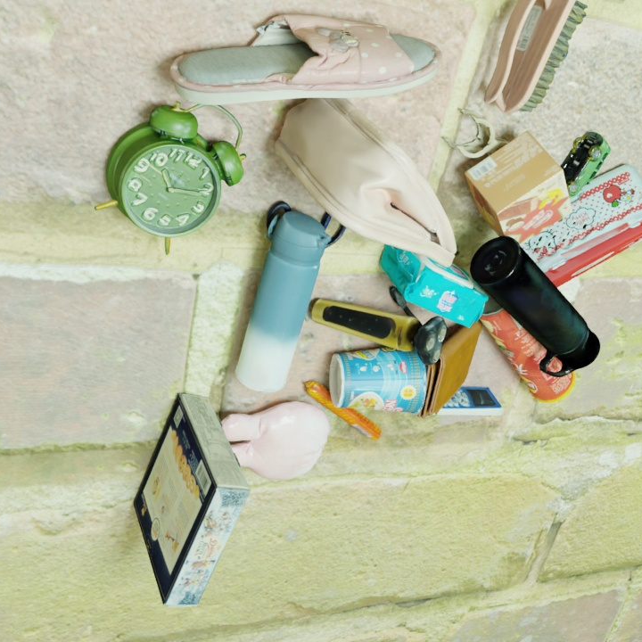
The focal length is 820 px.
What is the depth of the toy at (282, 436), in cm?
107.1
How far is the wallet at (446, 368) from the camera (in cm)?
110.5
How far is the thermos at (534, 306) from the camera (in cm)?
104.2
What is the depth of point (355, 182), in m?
0.843
